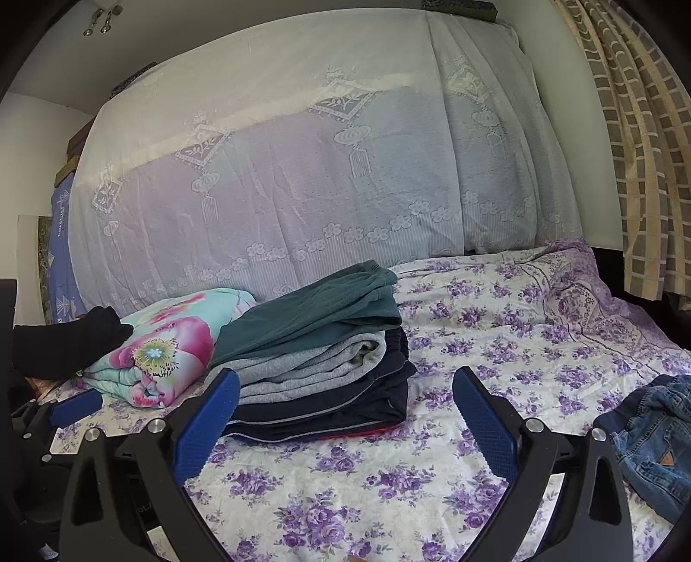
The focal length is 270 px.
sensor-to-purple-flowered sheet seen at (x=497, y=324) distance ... 0.493 m
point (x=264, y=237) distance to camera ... 0.686 m
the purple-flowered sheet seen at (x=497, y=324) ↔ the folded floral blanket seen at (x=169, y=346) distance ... 0.644 m
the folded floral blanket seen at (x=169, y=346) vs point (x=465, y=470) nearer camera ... point (x=465, y=470)
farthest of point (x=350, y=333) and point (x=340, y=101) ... point (x=340, y=101)
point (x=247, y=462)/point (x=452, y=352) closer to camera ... point (x=247, y=462)
